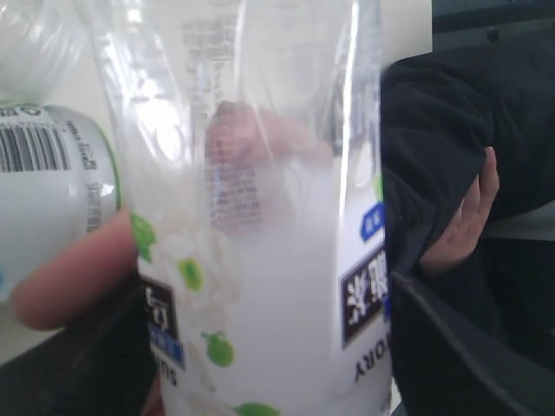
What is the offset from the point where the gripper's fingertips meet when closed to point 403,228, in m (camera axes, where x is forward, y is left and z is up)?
(0.157, -0.081, 0.006)

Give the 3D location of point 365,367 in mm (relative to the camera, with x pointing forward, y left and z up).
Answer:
(70, -14, -29)

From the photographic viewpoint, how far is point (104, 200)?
0.460 ft

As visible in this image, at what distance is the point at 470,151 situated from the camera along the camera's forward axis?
33.2cm

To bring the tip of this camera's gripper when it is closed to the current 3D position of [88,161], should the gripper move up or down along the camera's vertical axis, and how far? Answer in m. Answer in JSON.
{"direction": "up", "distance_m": 0.041}

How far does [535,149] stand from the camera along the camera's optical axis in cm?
40.8

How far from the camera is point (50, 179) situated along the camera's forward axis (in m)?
0.128

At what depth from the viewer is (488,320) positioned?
1.551 feet

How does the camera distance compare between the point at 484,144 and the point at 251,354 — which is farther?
the point at 484,144

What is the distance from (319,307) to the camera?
0.212 feet

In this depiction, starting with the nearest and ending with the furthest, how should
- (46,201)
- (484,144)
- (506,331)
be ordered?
(46,201), (484,144), (506,331)

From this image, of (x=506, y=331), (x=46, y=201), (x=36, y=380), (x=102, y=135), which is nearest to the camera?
(x=36, y=380)

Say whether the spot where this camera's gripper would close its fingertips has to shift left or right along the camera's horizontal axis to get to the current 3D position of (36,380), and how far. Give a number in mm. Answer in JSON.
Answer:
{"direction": "left", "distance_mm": 36}

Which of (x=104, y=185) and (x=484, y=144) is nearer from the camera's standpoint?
(x=104, y=185)

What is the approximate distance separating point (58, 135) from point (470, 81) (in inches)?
13.97

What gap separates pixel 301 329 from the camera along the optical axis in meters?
0.064

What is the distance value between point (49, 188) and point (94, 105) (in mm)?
94

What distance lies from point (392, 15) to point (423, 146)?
183 millimetres

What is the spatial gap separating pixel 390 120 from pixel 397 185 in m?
0.078

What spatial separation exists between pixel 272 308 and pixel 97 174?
97 millimetres

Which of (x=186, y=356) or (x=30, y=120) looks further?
(x=30, y=120)

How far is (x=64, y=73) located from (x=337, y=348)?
137 mm

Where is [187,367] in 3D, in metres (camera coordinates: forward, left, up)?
(0.068, 0.014, -0.028)

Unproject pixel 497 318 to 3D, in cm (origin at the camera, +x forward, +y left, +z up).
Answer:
(48.8, -25.0, -14.7)

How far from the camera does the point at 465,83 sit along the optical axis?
37.6cm

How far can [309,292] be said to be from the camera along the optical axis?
0.211 ft

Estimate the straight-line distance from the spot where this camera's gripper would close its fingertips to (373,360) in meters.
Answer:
0.051
